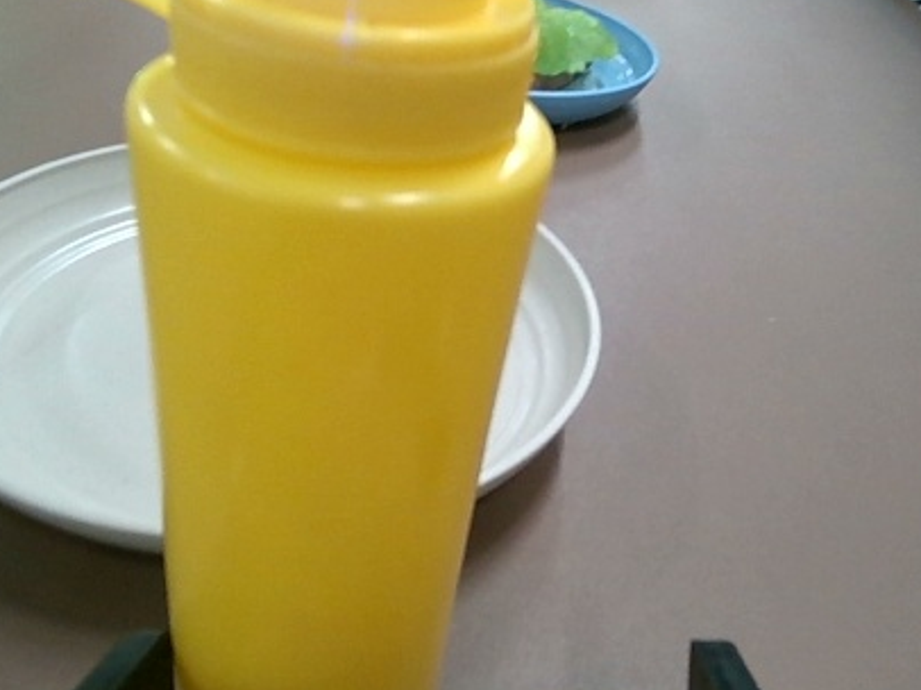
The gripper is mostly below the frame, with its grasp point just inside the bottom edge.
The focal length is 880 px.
Report the distance the blue plate seen at (586, 101) lies ahead of the fingertips along the gripper's heading. Give it in centimetres. A rough figure will do. Use a full sentence.
Answer: Depth-wise, along the approach, the blue plate seen at (586, 101) lies in front of the fingers by 28 centimetres.
Should the hand be moved left or right to match up with the blue plate seen at (586, 101)? Use a full sentence.
Answer: The side of the gripper that the blue plate seen at (586, 101) is on is the right.
To point the jaws dead-on at the mustard bottle seen at (343, 150), how much should they move horizontally and vertically in the gripper's frame, in centimetres? A rough figure will do. Use a full sentence.
Answer: The alignment correction needed for the mustard bottle seen at (343, 150) in the end effector's frame is 0 centimetres left and 9 centimetres up.
